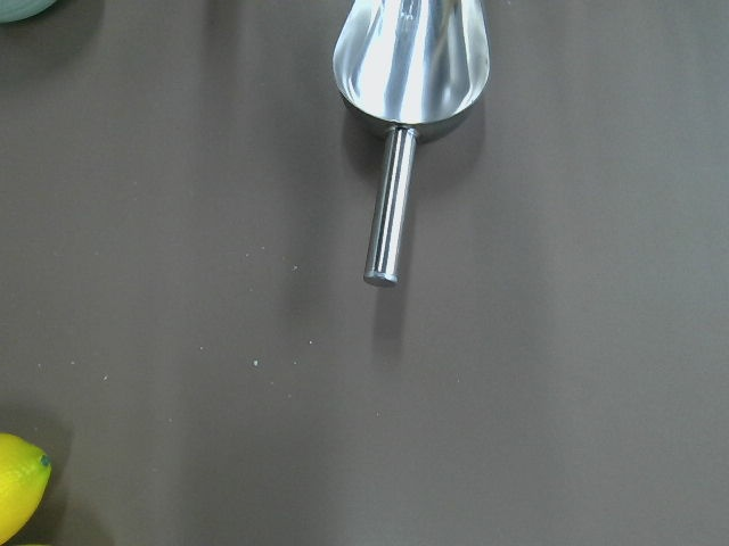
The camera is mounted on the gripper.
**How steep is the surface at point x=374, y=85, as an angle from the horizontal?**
about 23 degrees

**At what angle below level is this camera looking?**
about 80 degrees

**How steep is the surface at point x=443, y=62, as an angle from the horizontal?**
about 15 degrees

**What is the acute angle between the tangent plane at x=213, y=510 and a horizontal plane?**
about 0 degrees

